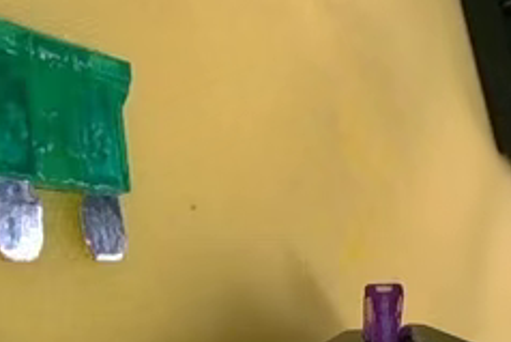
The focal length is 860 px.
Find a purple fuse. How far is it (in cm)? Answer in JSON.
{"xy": [383, 302], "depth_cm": 9.9}
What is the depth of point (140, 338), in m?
0.091
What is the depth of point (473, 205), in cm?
20.6
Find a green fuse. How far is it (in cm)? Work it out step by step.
Location: (44, 97)
Endpoints: (34, 33), (34, 257)
Apparent size = 257 - 33 = 224 px
True size ~ 2.2 cm
Depth = focal length * true size / apparent size = 860 * 2.2 / 224 = 8.4 cm
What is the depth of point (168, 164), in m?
0.101
